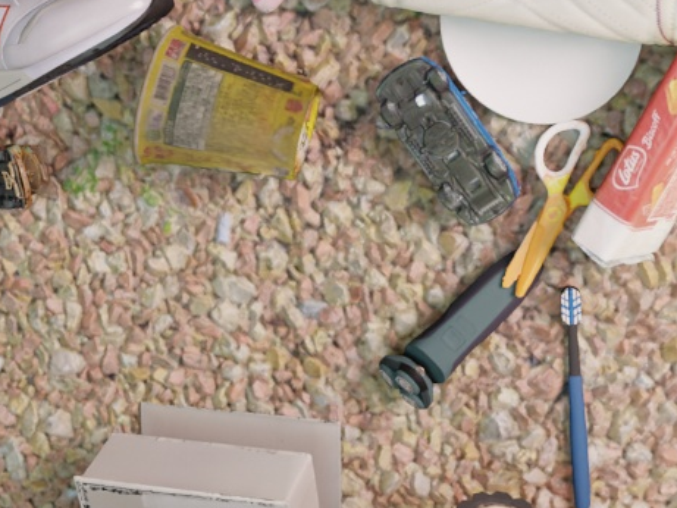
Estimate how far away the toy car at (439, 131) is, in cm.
90.2
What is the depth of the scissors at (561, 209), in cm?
89.8
